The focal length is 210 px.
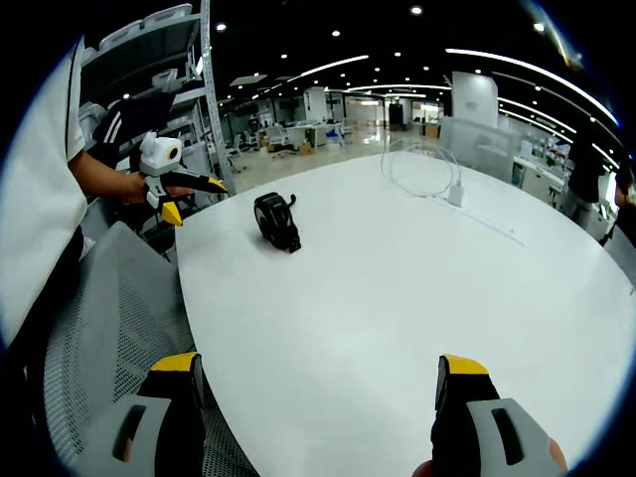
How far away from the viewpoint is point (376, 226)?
381 millimetres

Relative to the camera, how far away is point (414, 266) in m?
0.286

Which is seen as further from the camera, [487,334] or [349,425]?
[487,334]

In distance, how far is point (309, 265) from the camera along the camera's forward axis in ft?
1.029

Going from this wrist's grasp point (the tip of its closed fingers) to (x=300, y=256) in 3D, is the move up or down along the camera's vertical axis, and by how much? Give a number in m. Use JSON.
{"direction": "up", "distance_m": 0.056}

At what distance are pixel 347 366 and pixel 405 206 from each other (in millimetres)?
371

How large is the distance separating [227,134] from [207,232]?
18.735 feet

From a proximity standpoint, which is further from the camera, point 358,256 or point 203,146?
point 203,146

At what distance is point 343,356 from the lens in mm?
196

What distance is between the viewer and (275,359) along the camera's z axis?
19.9 centimetres

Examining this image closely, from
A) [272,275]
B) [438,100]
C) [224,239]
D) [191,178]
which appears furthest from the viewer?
[438,100]

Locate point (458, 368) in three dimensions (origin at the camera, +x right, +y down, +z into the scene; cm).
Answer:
(7.0, 5.8, 7.8)

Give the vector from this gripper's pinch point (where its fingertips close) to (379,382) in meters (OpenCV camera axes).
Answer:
(0.051, 0.061, 0.043)

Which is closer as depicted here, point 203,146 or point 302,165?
point 203,146

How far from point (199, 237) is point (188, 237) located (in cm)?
4.5

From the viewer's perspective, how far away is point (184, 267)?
348 millimetres

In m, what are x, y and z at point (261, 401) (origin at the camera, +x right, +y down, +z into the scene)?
(-0.057, 0.143, 0.160)

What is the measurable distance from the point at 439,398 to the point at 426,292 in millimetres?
196

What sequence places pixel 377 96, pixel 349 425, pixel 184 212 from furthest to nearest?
pixel 377 96 > pixel 184 212 > pixel 349 425

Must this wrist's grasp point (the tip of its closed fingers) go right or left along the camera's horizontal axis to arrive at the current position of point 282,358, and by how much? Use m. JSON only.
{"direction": "left", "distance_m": 0.044}

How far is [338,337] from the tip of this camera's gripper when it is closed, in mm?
95

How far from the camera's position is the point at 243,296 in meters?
0.275

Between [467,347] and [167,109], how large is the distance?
5.103 feet

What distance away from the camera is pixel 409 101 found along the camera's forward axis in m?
4.384

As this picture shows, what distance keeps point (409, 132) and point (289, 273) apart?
604.7 centimetres

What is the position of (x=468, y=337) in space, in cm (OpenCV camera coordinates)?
(17.0, 9.7, 18.5)

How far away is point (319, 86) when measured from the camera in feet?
14.967
